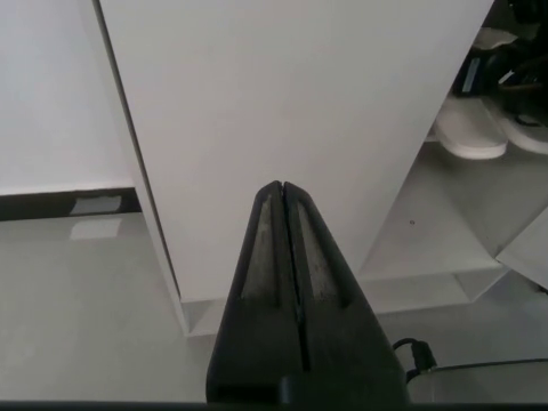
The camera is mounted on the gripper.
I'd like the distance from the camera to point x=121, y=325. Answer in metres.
It's roughly 0.509 m from the lens.
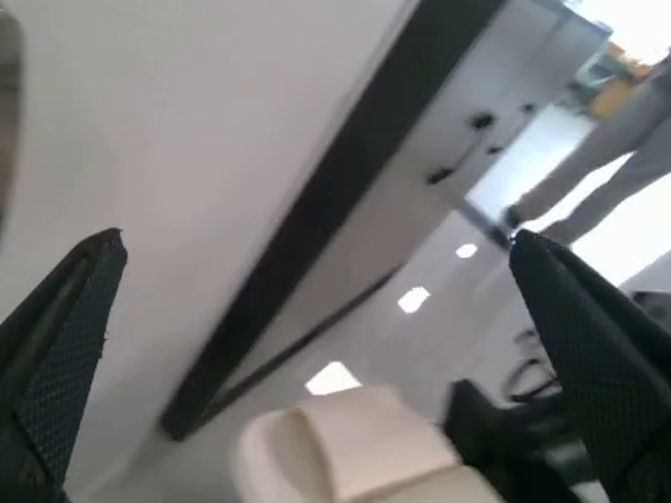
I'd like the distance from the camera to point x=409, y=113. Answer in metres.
It's roughly 0.493 m from the lens.
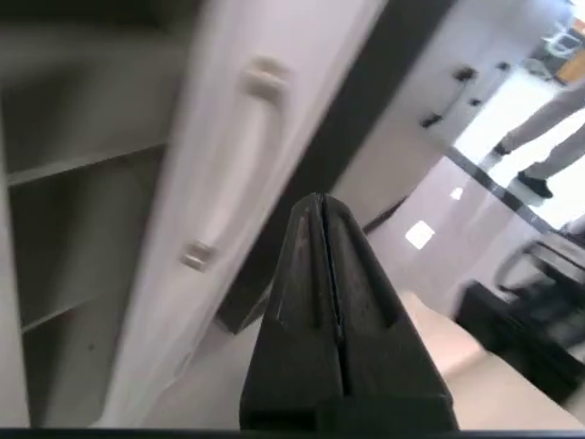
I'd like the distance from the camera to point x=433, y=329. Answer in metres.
It's roughly 0.327 m from the lens.
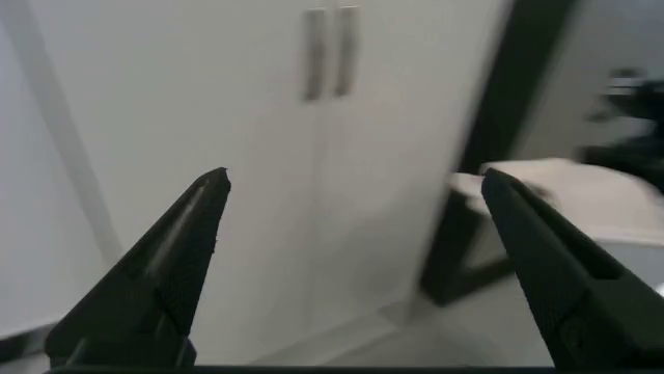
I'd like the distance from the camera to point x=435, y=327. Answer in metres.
It's roughly 0.743 m from the lens.
